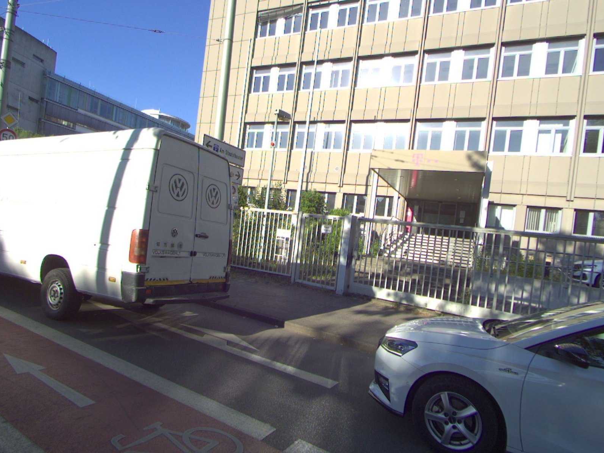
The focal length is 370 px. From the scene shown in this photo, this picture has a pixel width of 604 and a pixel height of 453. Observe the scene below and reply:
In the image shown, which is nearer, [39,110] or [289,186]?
[289,186]

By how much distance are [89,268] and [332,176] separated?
968 inches

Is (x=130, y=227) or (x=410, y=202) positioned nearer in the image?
(x=130, y=227)

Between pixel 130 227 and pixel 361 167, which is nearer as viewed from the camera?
pixel 130 227

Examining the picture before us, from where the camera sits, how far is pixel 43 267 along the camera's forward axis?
205 inches

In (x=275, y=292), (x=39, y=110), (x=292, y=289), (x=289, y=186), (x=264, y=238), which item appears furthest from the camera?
(x=39, y=110)

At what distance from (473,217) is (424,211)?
3.04 metres

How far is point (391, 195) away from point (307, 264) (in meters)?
16.1

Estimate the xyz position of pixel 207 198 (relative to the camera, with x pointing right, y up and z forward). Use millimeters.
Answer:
(-1386, 387, 5384)

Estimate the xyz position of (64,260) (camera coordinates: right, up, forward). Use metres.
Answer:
(-3.30, -0.45, 5.04)

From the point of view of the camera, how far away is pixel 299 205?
2141 cm

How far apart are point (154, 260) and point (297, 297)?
4.72 m

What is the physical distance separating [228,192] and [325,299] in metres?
4.14

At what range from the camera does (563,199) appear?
885 inches

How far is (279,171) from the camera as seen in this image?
3032 cm

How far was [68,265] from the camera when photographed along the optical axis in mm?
4769

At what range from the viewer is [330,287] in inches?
388

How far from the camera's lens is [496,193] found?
23.9 m

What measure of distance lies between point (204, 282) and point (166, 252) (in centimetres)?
85

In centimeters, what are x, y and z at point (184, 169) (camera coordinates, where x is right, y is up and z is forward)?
(-158, 73, 498)

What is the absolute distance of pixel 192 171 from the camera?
5.11 metres

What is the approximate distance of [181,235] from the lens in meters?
4.91

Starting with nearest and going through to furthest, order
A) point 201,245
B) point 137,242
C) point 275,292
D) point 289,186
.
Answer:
1. point 137,242
2. point 201,245
3. point 275,292
4. point 289,186
